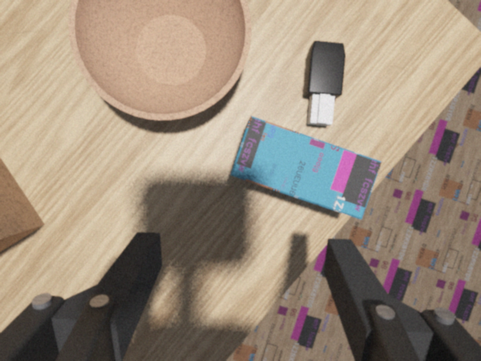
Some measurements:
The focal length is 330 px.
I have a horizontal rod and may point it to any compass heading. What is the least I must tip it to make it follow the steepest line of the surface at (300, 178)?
0°
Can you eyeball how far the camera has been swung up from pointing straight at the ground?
4°
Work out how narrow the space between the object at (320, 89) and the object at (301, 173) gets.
0.010 metres
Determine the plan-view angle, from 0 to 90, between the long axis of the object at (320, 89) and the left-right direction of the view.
85°
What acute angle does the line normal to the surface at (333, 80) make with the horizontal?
90°
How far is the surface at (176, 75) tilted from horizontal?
0°
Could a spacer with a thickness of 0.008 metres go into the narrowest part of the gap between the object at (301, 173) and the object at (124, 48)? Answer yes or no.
yes
